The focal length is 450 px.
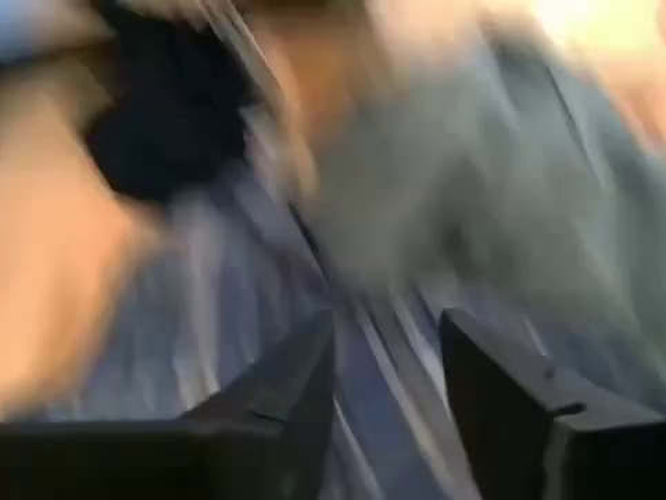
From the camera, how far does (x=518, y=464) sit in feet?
0.220

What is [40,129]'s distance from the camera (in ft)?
1.547

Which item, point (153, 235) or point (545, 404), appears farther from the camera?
point (153, 235)

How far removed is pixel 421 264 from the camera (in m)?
0.268

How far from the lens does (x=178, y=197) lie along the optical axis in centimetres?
36.8

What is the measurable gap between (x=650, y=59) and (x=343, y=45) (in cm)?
26.9

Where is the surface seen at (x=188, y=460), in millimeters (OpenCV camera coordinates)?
(-11, 16, 34)

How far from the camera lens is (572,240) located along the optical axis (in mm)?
238

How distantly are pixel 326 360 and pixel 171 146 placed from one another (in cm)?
35.2

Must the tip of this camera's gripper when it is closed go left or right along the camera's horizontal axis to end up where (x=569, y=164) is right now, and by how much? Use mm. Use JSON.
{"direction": "right", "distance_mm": 118}

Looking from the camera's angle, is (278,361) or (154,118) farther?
(154,118)

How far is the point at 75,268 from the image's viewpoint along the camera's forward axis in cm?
38.6

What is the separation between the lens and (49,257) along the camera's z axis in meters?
0.399

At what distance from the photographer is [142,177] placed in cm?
39.3

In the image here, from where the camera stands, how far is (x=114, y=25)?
439 millimetres

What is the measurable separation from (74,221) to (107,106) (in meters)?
0.114

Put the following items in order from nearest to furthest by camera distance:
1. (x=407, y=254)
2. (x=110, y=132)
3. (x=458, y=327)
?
(x=458, y=327) < (x=407, y=254) < (x=110, y=132)

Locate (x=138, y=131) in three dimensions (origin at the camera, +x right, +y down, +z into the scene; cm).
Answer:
(-17.5, -10.6, 40.9)

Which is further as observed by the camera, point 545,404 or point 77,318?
point 77,318

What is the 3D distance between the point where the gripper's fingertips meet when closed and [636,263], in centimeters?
19.4

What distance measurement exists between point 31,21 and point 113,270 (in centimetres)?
34.8

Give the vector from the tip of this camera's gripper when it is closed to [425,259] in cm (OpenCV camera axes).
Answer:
(4.1, -1.4, 15.9)

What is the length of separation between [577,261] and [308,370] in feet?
0.697

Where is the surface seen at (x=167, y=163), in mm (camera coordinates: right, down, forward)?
(-141, -74, 387)

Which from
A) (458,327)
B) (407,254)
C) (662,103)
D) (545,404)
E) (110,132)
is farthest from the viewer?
(110,132)

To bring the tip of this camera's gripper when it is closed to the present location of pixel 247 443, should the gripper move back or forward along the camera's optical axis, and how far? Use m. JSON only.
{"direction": "back", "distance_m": 0.064}

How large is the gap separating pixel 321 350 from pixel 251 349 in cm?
21.7
